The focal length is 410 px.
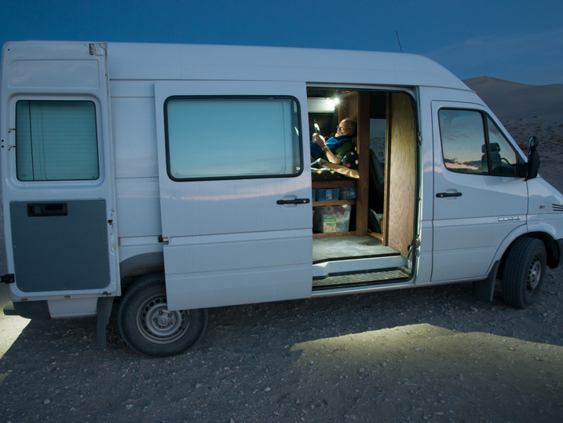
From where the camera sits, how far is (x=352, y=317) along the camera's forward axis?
14.8 ft

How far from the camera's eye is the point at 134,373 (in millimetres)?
3488

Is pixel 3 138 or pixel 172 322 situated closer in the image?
pixel 3 138

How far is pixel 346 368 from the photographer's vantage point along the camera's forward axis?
11.5ft

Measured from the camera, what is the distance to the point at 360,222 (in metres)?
6.10

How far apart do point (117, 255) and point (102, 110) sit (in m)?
1.13

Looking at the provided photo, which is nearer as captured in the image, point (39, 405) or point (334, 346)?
point (39, 405)

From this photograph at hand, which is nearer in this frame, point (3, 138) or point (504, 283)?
point (3, 138)

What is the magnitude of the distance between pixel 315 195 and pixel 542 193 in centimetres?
277

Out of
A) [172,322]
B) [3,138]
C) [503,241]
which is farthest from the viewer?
[503,241]

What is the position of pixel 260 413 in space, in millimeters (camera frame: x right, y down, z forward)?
(-152, 1454, 2962)

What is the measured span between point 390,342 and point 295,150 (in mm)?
2039

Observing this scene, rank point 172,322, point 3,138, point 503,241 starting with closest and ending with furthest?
point 3,138, point 172,322, point 503,241

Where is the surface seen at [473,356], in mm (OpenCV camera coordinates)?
(1713, 1289, 3683)

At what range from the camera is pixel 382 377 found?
3378 millimetres

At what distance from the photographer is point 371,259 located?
4540 millimetres

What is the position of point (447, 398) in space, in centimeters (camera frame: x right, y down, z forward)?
(124, 139, 309)

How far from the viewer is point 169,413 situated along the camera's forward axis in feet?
9.81

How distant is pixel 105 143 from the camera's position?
313 cm

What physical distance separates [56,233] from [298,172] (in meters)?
2.00

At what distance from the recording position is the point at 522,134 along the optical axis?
3150 centimetres

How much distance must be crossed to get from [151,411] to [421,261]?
275cm

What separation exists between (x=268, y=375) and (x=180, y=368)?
2.53ft
